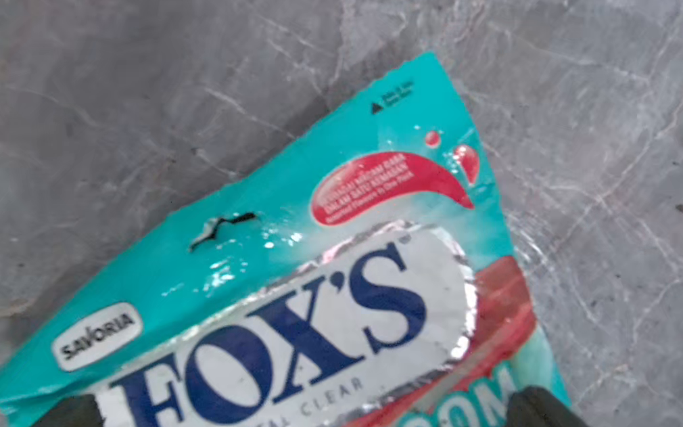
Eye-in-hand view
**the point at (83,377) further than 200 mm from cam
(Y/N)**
N.

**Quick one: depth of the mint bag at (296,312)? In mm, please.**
105 mm.

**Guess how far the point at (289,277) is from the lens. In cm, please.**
10.6 cm.

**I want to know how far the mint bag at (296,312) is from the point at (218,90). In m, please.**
0.057 m.

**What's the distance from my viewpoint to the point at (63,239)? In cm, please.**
12.1 cm.

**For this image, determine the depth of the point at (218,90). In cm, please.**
11.6 cm.

